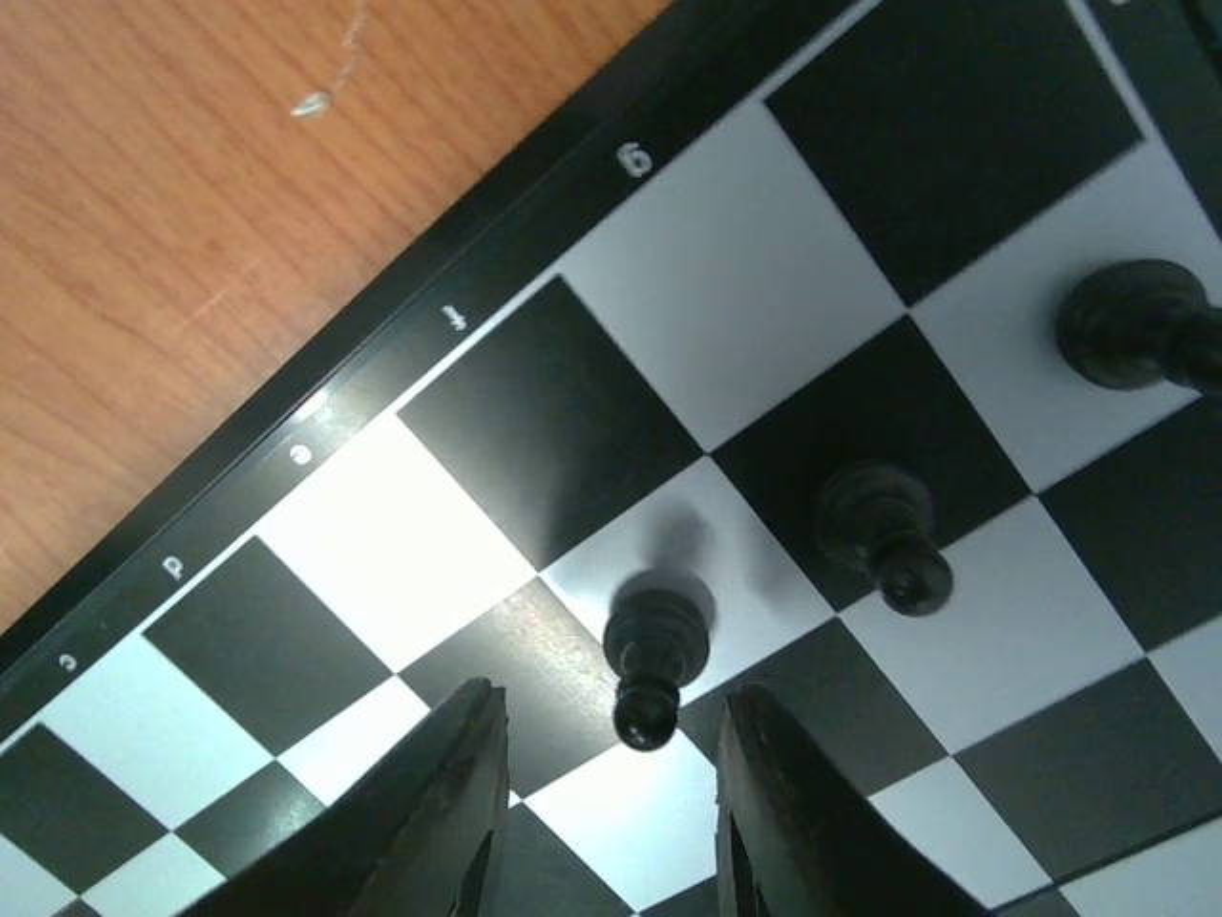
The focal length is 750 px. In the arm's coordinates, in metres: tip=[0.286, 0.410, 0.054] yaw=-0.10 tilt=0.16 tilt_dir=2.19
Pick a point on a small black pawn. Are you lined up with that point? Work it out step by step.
Small black pawn: at (1138, 325)
Where the gripper would land: (620, 722)
Offset right in the image ≈ 0.056 m
Offset up in the image ≈ 0.050 m
Image right, in the arm's axes = (cos(yaw), sin(yaw)) = (cos(-0.10), sin(-0.10)) = (0.995, -0.100)
Image up, in the arm's axes = (-sin(yaw), cos(yaw)) = (0.100, 0.995)
Move = offset right · image right + offset up · image up = 0.056 · (0.995, -0.100) + 0.050 · (0.100, 0.995) = (0.061, 0.044) m
Goal = tip + move = (0.286, 0.410) + (0.061, 0.044) = (0.347, 0.454) m
Length of the move = √(0.061² + 0.044²) = 0.075 m
Lined up (within 0.02 m)? 0.075 ≥ 0.02, so no
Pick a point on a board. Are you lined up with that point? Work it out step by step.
Board: at (787, 253)
Where the gripper would land: (620, 722)
Offset right in the image ≈ 0.018 m
Offset up in the image ≈ 0.057 m
Image right, in the arm's axes = (cos(yaw), sin(yaw)) = (cos(-0.10), sin(-0.10)) = (0.995, -0.100)
Image up, in the arm's axes = (-sin(yaw), cos(yaw)) = (0.100, 0.995)
Move = offset right · image right + offset up · image up = 0.018 · (0.995, -0.100) + 0.057 · (0.100, 0.995) = (0.024, 0.055) m
Goal = tip + move = (0.286, 0.410) + (0.024, 0.055) = (0.310, 0.465) m
Length of the move = √(0.024² + 0.055²) = 0.060 m
Lined up (within 0.02 m)? 0.060 ≥ 0.02, so no
